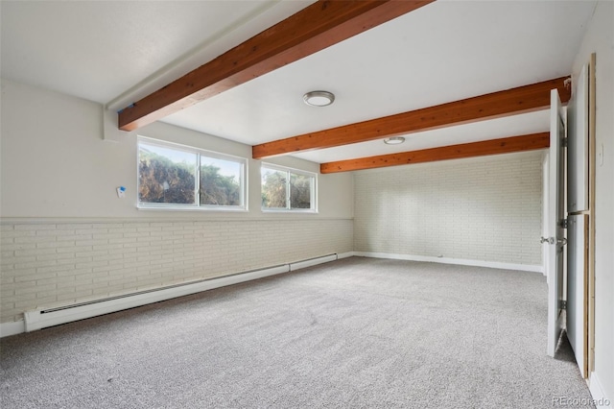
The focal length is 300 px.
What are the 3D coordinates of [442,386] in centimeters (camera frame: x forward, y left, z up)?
(199, -90, -121)

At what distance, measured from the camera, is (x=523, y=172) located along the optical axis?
6379mm

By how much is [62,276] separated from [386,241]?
694cm

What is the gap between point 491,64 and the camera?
263cm

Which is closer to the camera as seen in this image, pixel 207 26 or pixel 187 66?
pixel 207 26

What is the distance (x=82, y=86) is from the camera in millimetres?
3137

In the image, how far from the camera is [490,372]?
2.15 m

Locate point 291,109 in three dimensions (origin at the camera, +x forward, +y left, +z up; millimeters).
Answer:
(3740, 198, 1183)

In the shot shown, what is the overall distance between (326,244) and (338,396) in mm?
5835

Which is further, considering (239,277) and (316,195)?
(316,195)

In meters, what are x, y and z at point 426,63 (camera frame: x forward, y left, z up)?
(2.60, -1.04, 1.22)

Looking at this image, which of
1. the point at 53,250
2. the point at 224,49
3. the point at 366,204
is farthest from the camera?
the point at 366,204

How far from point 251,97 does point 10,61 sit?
6.88 feet

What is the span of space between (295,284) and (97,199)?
3057 millimetres

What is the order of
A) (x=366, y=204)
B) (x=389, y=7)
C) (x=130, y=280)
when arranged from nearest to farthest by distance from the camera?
(x=389, y=7) < (x=130, y=280) < (x=366, y=204)

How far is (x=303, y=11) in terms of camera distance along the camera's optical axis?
1894 mm

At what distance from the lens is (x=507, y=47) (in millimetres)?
2354

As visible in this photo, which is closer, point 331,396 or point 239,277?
point 331,396

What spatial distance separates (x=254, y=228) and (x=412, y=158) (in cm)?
345

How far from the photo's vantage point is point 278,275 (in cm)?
582

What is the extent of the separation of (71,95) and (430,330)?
4600mm

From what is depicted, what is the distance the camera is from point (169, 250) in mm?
4246

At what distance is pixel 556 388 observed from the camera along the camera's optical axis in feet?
6.43
